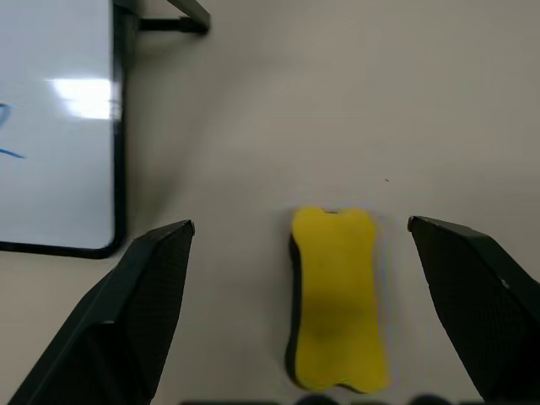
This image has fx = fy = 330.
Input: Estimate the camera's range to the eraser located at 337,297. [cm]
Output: 13.9 cm
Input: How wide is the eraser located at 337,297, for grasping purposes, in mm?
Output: 36 mm
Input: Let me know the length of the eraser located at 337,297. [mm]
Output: 75 mm
